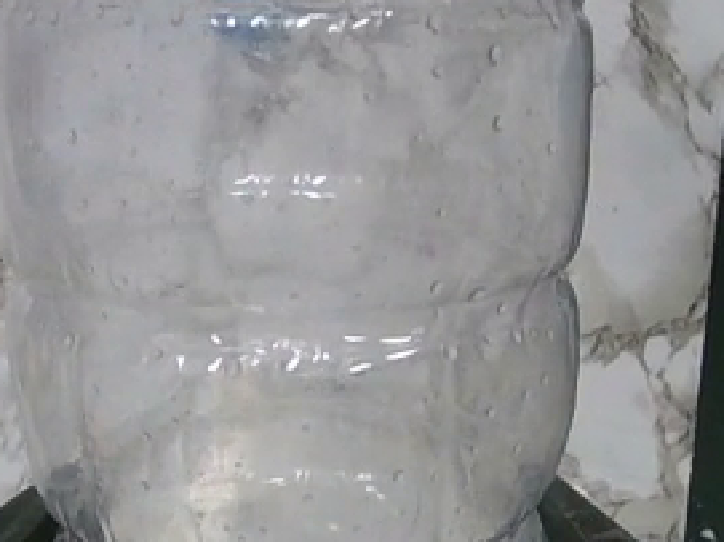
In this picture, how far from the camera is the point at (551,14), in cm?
9.6 centimeters
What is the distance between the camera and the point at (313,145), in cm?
8.5 centimeters
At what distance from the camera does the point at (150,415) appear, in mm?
89 millimeters
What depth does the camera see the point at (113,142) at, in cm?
8.6 centimeters
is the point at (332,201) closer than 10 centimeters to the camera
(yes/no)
yes
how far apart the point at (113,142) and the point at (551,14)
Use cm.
4.0 centimeters
